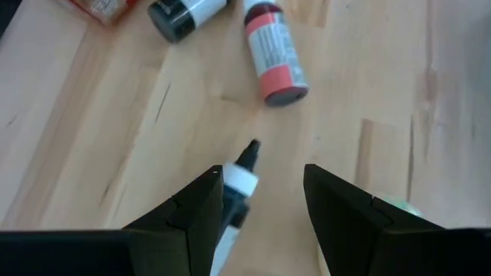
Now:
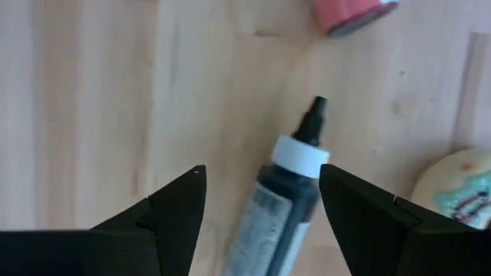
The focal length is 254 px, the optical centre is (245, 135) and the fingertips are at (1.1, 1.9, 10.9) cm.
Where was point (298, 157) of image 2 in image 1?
[236, 178]
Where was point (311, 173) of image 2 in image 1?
[244, 191]
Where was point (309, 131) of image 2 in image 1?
[245, 162]
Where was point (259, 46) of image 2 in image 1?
[221, 107]
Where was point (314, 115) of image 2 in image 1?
[250, 151]
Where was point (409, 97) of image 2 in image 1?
[323, 155]
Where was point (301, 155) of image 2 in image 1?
[239, 177]
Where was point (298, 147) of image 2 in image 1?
[237, 171]
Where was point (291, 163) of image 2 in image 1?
[231, 181]
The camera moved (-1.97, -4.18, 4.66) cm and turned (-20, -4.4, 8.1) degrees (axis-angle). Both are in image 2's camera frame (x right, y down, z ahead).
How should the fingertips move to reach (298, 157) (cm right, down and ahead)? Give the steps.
In image 1: (236, 178)
Lens distortion: small
Without the rotation = (236, 178) rotated by (20, 4.4, -8.1) degrees = (255, 88)
Disparity in y = 88 - 157 = -69 px
Pixels from centre = 88 - 135 = -47 px
Depth = (focal length · move down - pixels from centre · move ahead) / disparity = (254 · (-4.18) - (-47) · 4.66) / (-69) = (-1061.72 - (-219.02)) / (-69) = -842.7 / (-69) = 12.2 cm
Right of the camera = (x - centre x) · depth / focal length = (298 - 245) · 12.2 / 254 = 2.5 cm
Down from the camera = (y - centre y) · depth / focal length = (157 - 135) · 12.2 / 254 = 1.1 cm
Offset = (right, down, depth) - fingertips = (2.5, 1.1, 12.2) - (1.1, 1.9, 10.9) = (1.4, -0.8, 1.3) cm
Between the fingers? maybe
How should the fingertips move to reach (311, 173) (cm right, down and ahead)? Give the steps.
In image 1: (244, 191)
Lens distortion: small
Without the rotation = (244, 191) rotated by (20, 4.4, -8.1) degrees = (265, 100)
Disparity in y = 100 - 173 = -73 px
Pixels from centre = 100 - 135 = -35 px
Depth = (focal length · move down - pixels from centre · move ahead) / disparity = (254 · (-4.18) - (-35) · 4.66) / (-73) = (-1061.72 - (-163.1)) / (-73) = -898.62 / (-73) = 12.3 cm
Right of the camera = (x - centre x) · depth / focal length = (311 - 245) · 12.3 / 254 = 3.2 cm
Down from the camera = (y - centre y) · depth / focal length = (173 - 135) · 12.3 / 254 = 1.8 cm
Offset = (right, down, depth) - fingertips = (3.2, 1.8, 12.3) - (1.1, 1.9, 10.9) = (2.1, -0.1, 1.4) cm
Between the fingers? maybe
